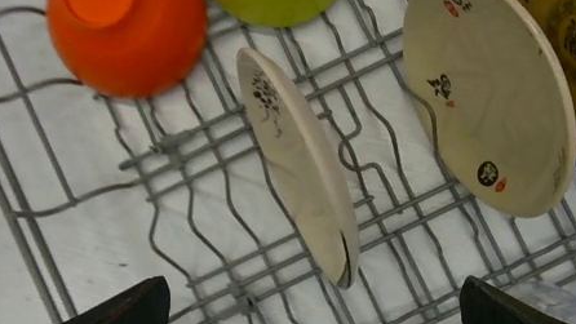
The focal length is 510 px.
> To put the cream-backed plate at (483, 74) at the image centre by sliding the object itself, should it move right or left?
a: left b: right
a
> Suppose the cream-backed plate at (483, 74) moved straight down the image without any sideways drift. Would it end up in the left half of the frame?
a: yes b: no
b
